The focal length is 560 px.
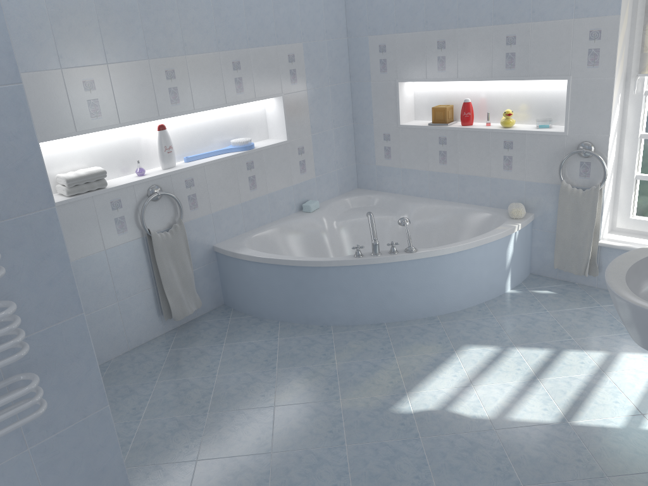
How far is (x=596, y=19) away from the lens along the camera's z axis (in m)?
3.19

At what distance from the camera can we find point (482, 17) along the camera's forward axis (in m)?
3.63

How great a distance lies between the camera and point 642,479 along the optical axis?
7.12 ft

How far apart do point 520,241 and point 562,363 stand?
3.35 ft

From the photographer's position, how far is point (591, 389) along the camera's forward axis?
2.71 m

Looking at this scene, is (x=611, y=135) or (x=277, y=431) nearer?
(x=277, y=431)

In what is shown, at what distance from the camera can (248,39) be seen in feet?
12.2

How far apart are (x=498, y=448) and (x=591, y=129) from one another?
2054 mm

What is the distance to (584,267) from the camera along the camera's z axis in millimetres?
3607

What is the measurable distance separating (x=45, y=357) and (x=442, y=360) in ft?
6.76

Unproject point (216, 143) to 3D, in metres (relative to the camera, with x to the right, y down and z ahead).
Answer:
(-0.74, -0.69, 3.89)

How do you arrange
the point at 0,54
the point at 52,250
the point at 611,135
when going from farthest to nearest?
the point at 611,135, the point at 52,250, the point at 0,54

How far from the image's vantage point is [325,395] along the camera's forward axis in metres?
2.85

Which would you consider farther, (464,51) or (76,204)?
(464,51)

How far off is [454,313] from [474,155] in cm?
118

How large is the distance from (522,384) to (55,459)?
6.91 ft

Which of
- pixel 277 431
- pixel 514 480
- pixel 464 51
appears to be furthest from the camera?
pixel 464 51

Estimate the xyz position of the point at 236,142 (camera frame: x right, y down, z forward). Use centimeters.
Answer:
(-60, -69, 386)

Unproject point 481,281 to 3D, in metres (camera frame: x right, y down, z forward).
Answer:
(1.01, 0.25, 3.57)

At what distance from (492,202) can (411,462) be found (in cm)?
220

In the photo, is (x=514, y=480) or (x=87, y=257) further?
(x=87, y=257)

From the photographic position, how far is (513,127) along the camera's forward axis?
3.80m

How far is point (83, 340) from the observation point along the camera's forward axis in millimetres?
1694
